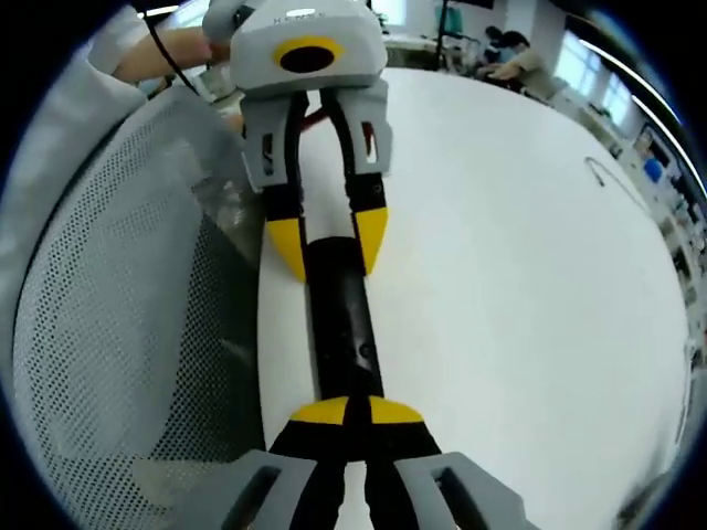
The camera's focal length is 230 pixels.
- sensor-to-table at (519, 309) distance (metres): 0.157
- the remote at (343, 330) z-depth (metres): 0.145
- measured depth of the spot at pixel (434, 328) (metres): 0.156
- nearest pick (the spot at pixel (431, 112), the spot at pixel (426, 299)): spot at pixel (426, 299)
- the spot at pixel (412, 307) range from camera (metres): 0.163
